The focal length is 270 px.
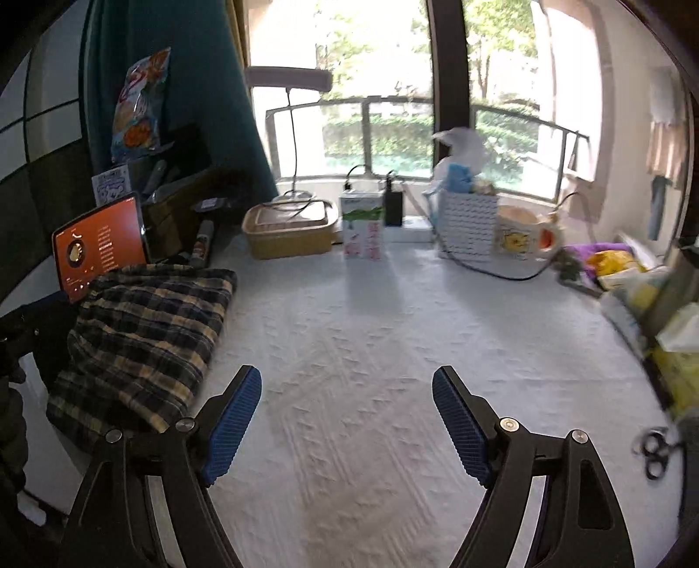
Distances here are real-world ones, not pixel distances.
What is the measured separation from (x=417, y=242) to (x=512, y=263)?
173 millimetres

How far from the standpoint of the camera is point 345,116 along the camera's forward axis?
1.63 meters

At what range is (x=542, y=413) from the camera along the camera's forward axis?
187 millimetres

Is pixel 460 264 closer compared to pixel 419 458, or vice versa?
pixel 419 458

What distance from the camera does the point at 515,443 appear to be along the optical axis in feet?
0.19

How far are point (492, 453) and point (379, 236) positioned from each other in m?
0.37

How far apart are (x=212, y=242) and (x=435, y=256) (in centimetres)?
39.1

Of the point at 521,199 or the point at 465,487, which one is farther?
the point at 521,199

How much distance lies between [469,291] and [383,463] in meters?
0.26

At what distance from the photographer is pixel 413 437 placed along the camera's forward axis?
19.6 cm

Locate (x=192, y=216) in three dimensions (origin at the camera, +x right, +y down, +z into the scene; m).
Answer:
(-0.293, -0.157, 0.437)

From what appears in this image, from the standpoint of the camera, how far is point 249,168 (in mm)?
460

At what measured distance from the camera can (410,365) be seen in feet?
0.84

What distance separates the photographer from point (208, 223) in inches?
16.87

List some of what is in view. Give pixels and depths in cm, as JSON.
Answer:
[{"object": "pants", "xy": [143, 332], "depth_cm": 25.0}]

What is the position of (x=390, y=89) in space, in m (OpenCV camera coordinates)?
(0.306, -1.454, 1.434)

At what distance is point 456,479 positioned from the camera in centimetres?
16.0

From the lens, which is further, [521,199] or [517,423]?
[521,199]
